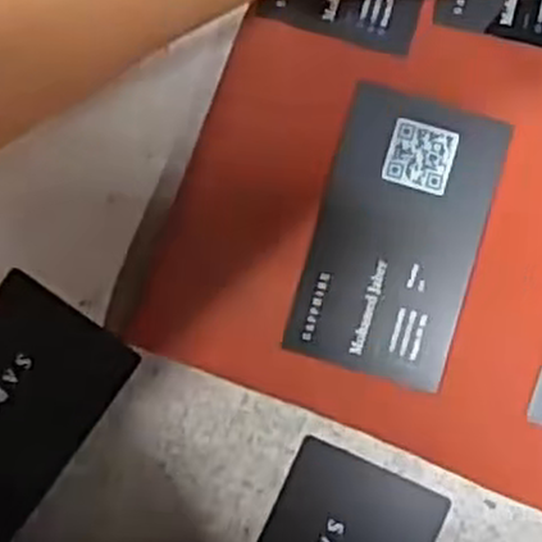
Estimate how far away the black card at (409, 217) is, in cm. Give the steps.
Edge pixels: (435, 101), (356, 371)
Actual size ≈ 8.7 cm
Apparent size = √((435 - 356)² + (371 - 101)²) = 281 px
Focal length ≈ 940 px
Distance = focal length · actual size / apparent size = 940 · 8.7 / 281 = 29.1 cm
